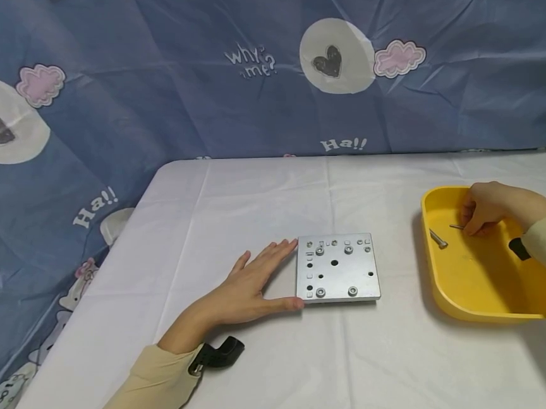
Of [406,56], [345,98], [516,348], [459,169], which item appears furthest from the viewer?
[459,169]

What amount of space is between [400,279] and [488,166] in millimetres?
365

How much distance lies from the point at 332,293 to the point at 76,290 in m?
0.44

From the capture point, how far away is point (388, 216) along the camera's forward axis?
535 millimetres

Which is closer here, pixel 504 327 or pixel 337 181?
pixel 504 327

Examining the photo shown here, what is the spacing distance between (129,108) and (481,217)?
666mm

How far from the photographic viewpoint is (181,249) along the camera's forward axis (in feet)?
1.86

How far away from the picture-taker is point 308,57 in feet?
1.59

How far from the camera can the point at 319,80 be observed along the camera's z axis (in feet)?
1.66

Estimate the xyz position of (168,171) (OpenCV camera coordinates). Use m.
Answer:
(-0.229, -0.081, 0.726)

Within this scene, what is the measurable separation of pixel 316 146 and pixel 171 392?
1.730 feet

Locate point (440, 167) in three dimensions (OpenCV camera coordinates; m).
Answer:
(0.358, -0.088, 0.601)

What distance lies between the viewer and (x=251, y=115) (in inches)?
24.44

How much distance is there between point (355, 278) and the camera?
0.42 metres

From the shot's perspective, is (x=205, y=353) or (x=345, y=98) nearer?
(x=205, y=353)

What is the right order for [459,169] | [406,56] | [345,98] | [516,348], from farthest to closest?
[459,169] → [345,98] → [406,56] → [516,348]

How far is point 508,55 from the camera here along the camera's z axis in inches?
17.35

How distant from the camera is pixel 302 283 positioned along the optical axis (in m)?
0.44

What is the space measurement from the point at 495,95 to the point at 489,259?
0.33 m

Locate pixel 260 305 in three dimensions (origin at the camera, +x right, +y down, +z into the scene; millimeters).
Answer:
(-16, 152, 414)

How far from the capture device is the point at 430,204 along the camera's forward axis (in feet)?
1.66

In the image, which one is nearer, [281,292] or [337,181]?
[281,292]

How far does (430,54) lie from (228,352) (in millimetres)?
575
